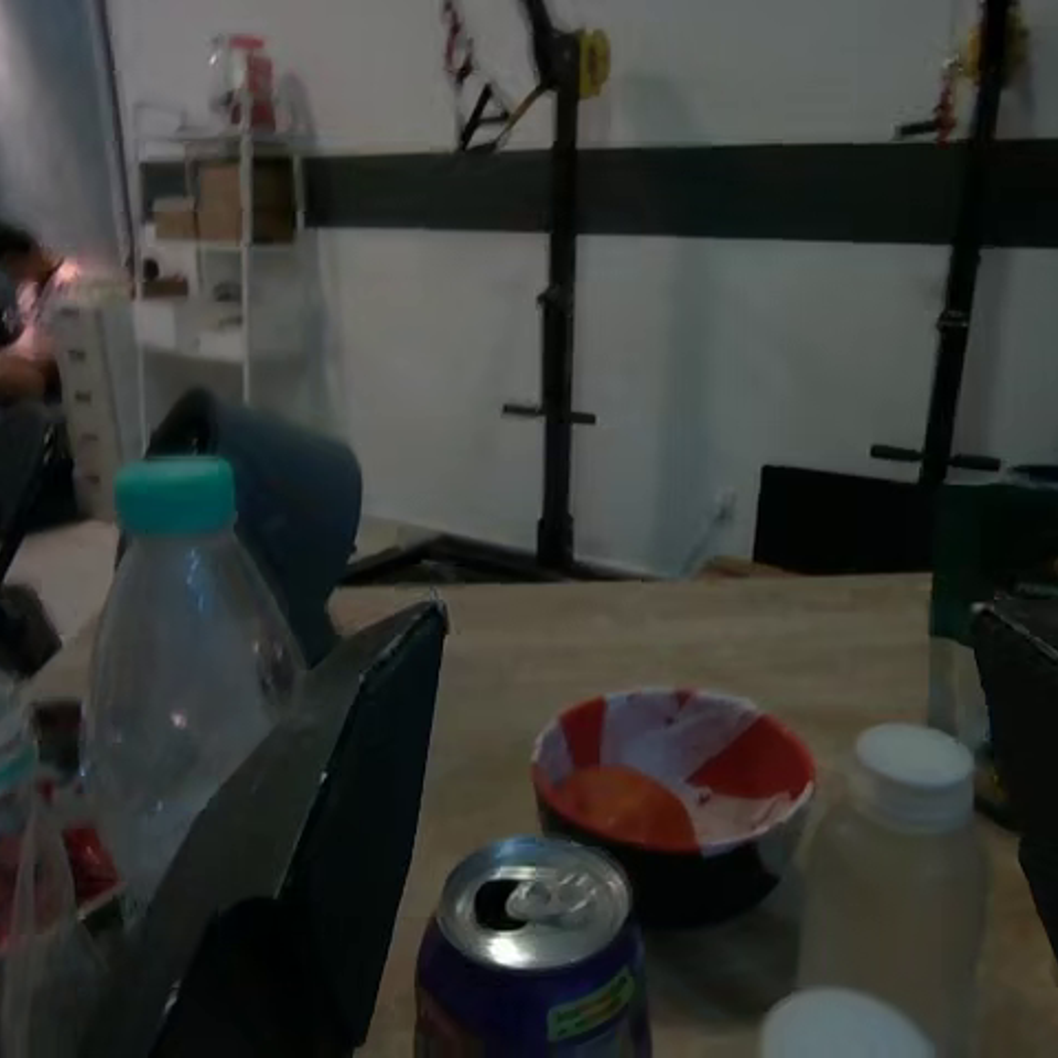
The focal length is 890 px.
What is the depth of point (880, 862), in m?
0.286
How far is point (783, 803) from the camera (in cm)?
40.2
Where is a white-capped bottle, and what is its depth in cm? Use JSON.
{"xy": [882, 860], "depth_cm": 28.6}
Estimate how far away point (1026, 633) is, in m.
0.095
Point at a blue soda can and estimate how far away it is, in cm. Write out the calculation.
Position in the image: (534, 953)
Edge pixels: (422, 946), (642, 946)
Size in pixels = 642 - 422 = 220 px
Physical size ≈ 6.0 cm
Depth = focal length × physical size / size in pixels = 890 × 6.0 / 220 = 24.3 cm
